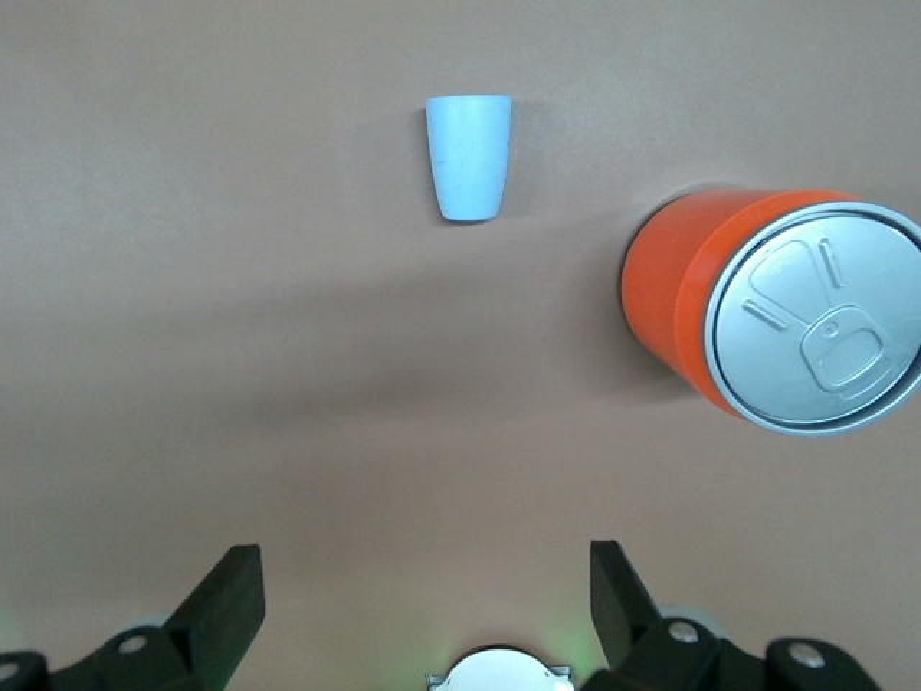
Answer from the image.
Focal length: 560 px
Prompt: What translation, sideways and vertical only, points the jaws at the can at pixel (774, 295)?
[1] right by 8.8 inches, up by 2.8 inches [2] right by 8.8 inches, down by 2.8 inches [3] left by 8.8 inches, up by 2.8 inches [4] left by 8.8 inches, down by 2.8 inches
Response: 1

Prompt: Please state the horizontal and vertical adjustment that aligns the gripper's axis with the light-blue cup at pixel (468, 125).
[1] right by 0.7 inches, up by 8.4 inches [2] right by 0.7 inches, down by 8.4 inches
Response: 1

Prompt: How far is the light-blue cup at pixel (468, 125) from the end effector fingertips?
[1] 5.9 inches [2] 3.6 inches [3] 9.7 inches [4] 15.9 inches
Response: 4

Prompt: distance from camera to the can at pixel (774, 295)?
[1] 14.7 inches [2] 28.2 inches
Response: 1

